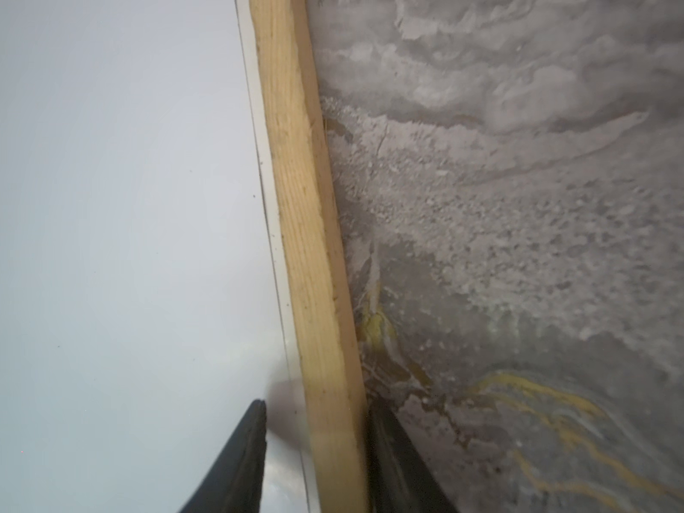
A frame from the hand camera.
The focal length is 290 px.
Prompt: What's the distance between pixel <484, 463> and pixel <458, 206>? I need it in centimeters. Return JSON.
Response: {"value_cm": 7.4}

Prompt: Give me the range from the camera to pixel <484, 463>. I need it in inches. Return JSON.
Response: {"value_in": 3.6}

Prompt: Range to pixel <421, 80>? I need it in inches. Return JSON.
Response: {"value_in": 3.8}

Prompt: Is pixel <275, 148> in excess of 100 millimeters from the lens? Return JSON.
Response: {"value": false}

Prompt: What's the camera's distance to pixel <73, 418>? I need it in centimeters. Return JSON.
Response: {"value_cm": 12.8}

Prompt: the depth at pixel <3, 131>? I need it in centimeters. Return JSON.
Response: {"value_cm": 14.8}

